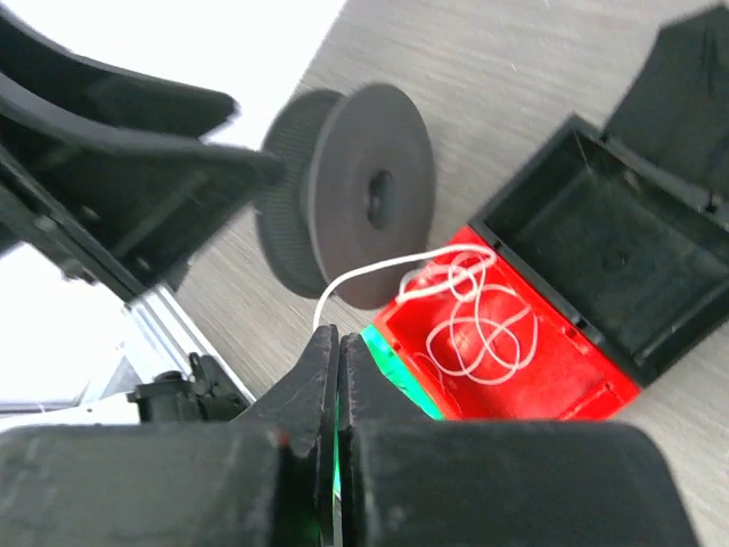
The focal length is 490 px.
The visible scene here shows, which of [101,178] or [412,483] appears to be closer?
[412,483]

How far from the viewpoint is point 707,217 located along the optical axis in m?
0.337

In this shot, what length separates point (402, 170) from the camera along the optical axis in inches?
18.23

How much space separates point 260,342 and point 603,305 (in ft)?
1.301

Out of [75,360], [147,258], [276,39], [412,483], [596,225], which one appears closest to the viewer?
[412,483]

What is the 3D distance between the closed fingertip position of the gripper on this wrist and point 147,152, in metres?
0.098

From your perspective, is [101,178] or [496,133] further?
[496,133]

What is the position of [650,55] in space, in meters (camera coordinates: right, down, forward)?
(0.254, -0.194, 0.443)

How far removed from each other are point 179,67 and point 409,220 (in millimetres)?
398

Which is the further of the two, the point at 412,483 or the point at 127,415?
the point at 127,415

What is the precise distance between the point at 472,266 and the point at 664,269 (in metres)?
0.153

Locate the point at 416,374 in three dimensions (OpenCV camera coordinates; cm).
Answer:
(4.4, 8.5, 41.7)

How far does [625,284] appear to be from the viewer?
0.418 metres

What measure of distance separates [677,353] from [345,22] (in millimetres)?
552

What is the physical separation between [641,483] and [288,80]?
73.0 cm

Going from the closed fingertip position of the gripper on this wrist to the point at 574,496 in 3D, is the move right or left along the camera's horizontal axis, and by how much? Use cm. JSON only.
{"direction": "right", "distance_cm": 2.1}

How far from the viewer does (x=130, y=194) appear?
7.23 inches

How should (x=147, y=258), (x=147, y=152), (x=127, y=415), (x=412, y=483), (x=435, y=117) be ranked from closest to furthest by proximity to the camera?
(x=412, y=483) < (x=147, y=152) < (x=147, y=258) < (x=127, y=415) < (x=435, y=117)

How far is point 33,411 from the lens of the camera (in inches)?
30.06

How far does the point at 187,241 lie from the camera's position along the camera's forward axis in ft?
0.672

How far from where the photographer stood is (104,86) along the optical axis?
22.9 centimetres

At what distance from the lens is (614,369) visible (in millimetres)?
362

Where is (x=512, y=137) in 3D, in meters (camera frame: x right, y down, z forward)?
(0.148, -0.137, 0.501)

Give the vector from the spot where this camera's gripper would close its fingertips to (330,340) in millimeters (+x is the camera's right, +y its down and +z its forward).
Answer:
(-1, -2, -20)

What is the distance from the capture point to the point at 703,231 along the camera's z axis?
0.371m

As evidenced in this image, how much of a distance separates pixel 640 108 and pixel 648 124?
0.69 inches

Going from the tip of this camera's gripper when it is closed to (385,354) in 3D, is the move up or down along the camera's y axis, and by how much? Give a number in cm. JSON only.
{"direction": "down", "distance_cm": 5.5}
